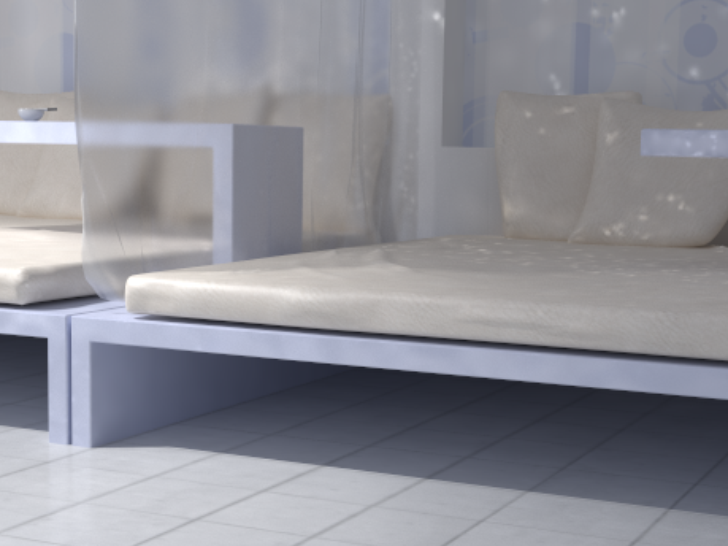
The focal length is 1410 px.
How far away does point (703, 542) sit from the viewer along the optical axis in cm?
250

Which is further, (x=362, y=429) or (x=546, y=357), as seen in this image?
(x=362, y=429)

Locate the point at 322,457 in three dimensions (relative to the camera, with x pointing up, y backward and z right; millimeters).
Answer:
(-414, -3141, -92)

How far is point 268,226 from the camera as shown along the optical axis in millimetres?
3968

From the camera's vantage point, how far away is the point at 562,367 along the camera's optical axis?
2703 mm

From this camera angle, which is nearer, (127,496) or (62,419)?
(127,496)

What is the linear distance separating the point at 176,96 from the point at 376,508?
1.31 metres

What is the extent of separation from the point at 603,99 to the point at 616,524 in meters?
2.25

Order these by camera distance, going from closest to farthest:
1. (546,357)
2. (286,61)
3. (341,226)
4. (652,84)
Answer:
(546,357) < (286,61) < (341,226) < (652,84)

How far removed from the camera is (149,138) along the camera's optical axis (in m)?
3.45

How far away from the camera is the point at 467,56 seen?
16.8 ft

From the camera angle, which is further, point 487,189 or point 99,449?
point 487,189

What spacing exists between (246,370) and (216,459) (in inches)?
28.8

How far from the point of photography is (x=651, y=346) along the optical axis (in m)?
2.63

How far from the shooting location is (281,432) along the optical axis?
3415mm

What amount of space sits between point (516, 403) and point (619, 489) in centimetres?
98

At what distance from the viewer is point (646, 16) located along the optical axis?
482 cm

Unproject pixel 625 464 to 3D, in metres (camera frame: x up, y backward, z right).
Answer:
(-0.43, -3.13, 0.59)

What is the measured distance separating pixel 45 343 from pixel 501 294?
244 centimetres

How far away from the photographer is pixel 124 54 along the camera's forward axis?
336 centimetres

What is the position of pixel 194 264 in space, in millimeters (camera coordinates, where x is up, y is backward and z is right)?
(22, -3711, -446)

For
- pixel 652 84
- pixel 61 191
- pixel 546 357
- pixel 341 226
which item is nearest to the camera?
pixel 546 357

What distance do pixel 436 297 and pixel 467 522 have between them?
0.47 meters
